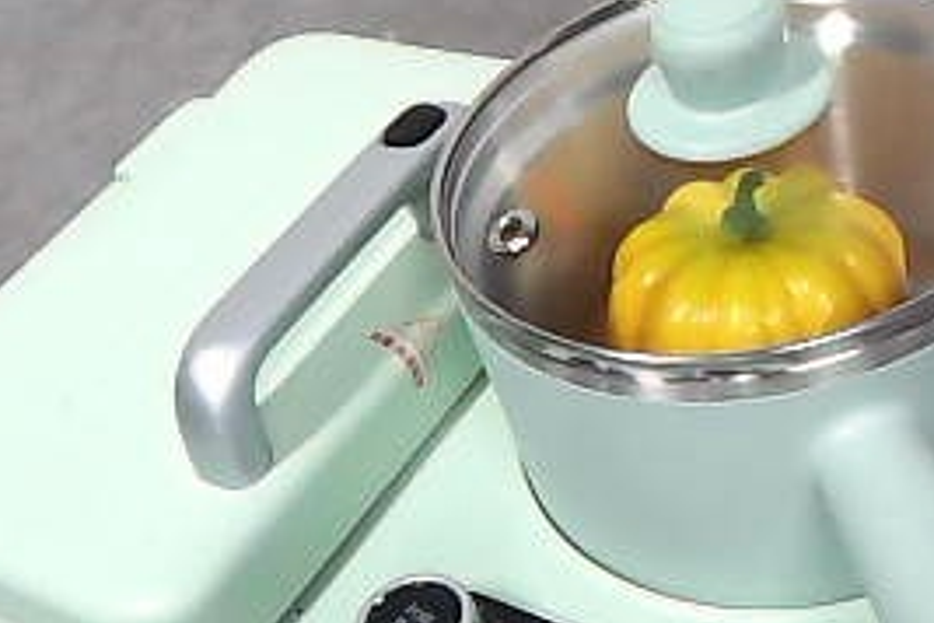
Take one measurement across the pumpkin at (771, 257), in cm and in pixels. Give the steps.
Real size ≈ 7.9 cm
Edge pixels: (612, 268), (905, 249)
Apparent size = √((905 − 612)² + (268 − 249)²) = 294 px
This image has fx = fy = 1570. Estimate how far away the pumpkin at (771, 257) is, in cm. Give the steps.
Distance = focal length × real size / apparent size = 1570 × 7.9 / 294 = 42.2 cm
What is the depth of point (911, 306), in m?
0.34
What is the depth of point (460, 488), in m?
0.46
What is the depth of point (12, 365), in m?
0.50
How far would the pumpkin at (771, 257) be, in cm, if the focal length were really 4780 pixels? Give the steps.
Distance = focal length × real size / apparent size = 4780 × 7.9 / 294 = 128.4 cm
